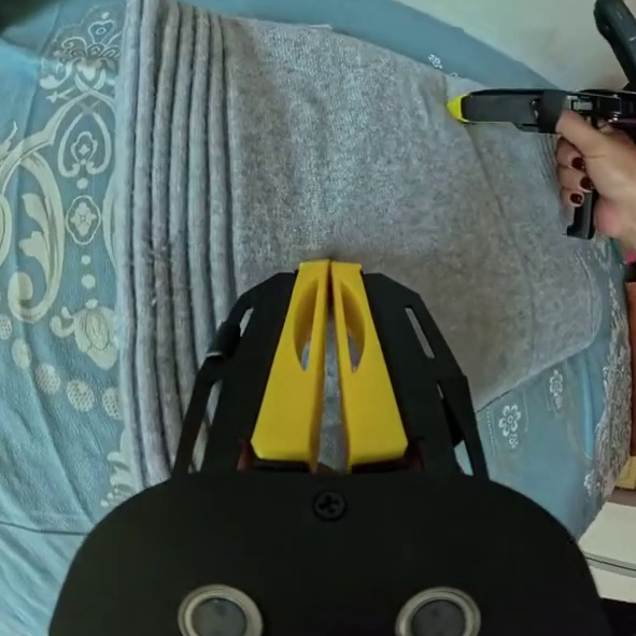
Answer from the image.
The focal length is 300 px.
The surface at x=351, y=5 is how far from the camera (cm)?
30cm.
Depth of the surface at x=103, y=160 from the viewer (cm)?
20cm.
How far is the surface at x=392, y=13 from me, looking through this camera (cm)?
33cm.
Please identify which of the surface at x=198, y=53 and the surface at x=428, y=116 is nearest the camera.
The surface at x=198, y=53.
